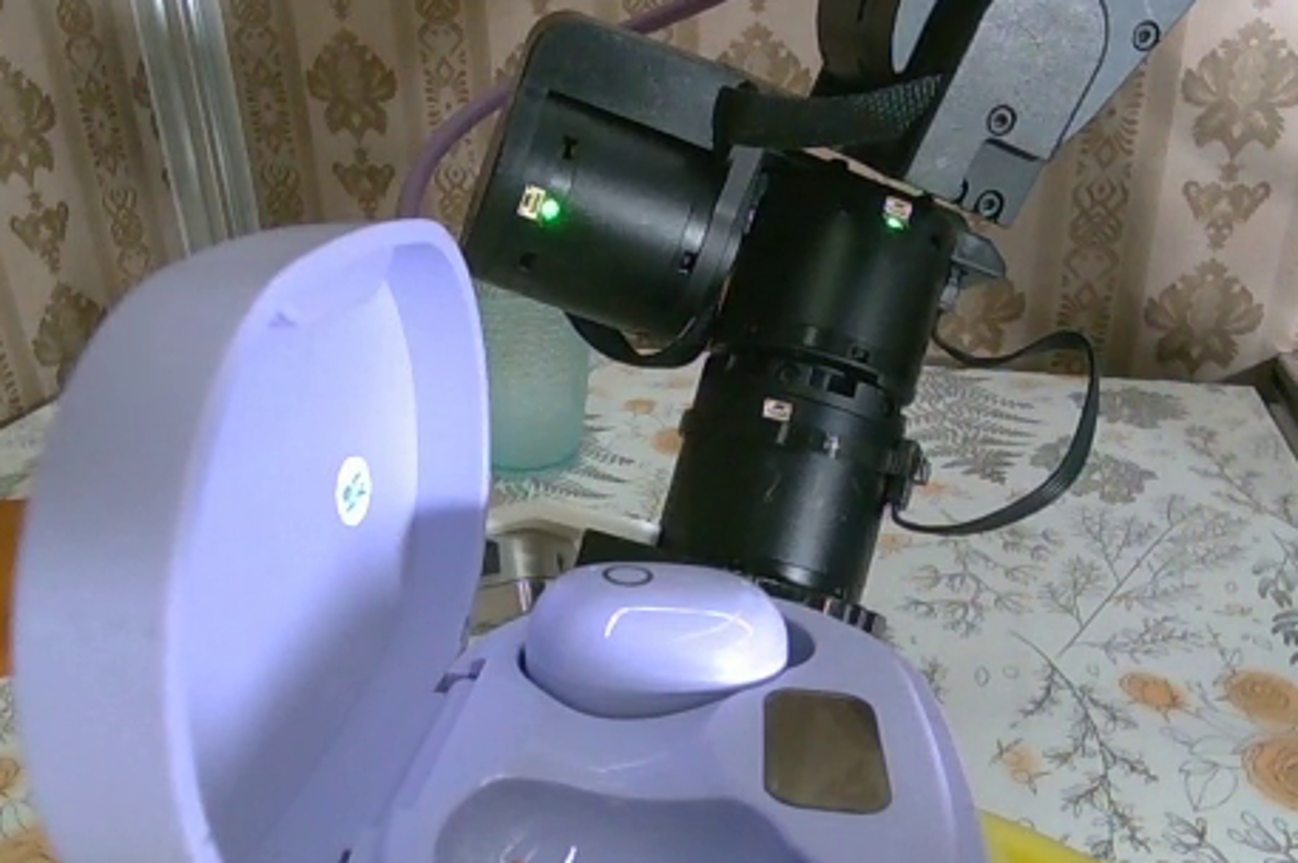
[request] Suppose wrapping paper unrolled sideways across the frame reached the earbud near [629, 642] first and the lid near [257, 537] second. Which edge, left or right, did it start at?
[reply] right
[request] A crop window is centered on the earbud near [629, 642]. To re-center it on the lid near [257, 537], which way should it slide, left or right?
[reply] left
